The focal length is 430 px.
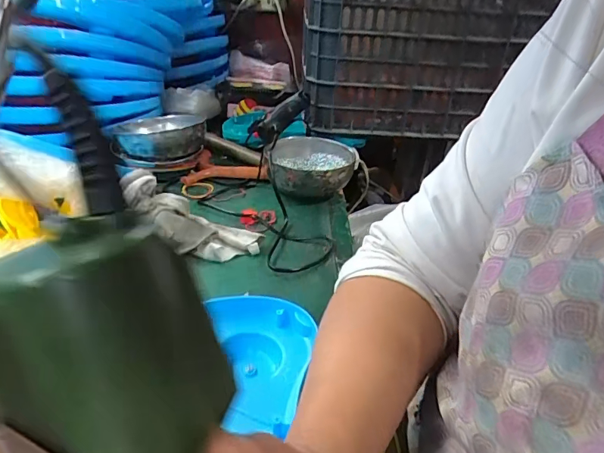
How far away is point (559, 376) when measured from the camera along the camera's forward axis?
0.582 ft

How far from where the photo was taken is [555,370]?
0.179 metres

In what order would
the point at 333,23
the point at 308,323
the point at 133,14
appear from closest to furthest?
the point at 308,323 < the point at 133,14 < the point at 333,23

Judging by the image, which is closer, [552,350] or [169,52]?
[552,350]

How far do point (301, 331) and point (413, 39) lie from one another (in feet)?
1.586

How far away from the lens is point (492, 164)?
25.5 cm

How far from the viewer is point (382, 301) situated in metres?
0.291

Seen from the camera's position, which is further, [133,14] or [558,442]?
[133,14]

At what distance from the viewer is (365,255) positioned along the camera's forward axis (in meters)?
0.338

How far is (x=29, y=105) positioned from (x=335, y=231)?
0.472m

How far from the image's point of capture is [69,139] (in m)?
0.653

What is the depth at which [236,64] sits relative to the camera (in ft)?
3.038

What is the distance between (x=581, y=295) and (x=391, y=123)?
61.2 cm

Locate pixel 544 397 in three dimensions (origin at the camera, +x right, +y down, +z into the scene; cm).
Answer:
(10.1, 7.1, 18.0)

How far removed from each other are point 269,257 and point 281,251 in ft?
0.059

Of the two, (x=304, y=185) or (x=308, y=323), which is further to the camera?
(x=304, y=185)

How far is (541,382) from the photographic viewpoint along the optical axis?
7.20 inches

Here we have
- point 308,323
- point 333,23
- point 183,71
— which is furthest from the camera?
point 183,71

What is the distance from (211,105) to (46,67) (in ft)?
0.946

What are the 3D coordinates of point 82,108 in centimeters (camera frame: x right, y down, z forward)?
(-33.2, -17.8, 65.4)

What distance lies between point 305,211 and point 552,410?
492 mm

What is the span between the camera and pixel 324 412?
0.727 feet

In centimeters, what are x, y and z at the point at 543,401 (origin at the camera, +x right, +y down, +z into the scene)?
(10.0, 7.2, 17.9)
